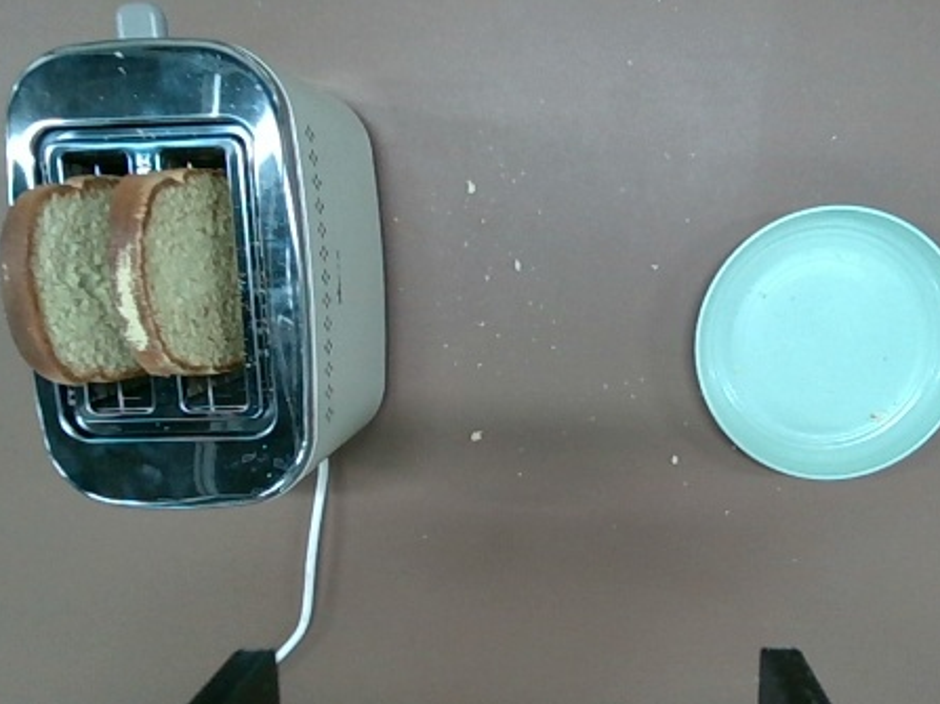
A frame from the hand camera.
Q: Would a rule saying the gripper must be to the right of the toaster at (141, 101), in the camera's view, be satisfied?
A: yes
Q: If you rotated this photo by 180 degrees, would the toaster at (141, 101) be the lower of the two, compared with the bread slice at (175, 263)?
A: yes
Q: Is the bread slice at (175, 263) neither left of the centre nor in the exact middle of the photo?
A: no
